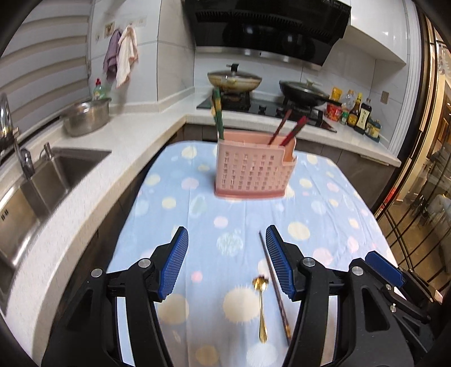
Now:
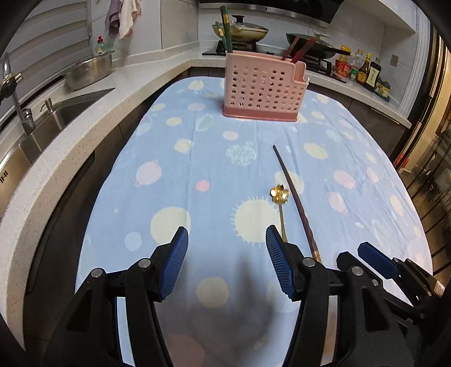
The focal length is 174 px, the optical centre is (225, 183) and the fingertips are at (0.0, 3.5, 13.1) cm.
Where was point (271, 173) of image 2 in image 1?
[255, 261]
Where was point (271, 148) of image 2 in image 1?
[257, 235]
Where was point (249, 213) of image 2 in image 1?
[235, 299]
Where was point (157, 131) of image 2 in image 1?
[154, 213]
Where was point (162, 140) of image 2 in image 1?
[159, 225]
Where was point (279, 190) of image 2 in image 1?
[259, 280]
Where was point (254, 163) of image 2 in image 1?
[241, 252]
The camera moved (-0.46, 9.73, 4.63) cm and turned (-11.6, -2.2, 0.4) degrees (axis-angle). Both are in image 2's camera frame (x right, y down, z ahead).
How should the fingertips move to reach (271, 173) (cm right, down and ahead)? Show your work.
Match in image 1: (255, 261)
Lens distortion: too large to triangulate
Depth: about 26.3 cm
Right of the camera = (x - centre x) * depth / focal length = (271 - 225) * 26.3 / 174 = 7.0 cm
Down from the camera = (y - centre y) * depth / focal length = (173 - 183) * 26.3 / 174 = -1.5 cm
From the fingertips = (right, down, depth) - fingertips = (7.0, -1.5, 26.3) - (0.0, 3.5, 13.1) = (7.0, -5.0, 13.2) cm
Would closing now pinch that exact spot? no
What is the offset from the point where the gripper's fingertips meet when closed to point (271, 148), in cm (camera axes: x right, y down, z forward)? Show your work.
Match in image 1: (257, 235)
Lens distortion: too large to triangulate
Depth: about 30.3 cm
Right of the camera: about 8.3 cm
Down from the camera: about -6.3 cm
From the fingertips = (right, down, depth) - fingertips = (8.3, -6.3, 30.3) - (0.0, 3.5, 13.1) = (8.3, -9.8, 17.2) cm
Would closing now pinch that exact spot? no
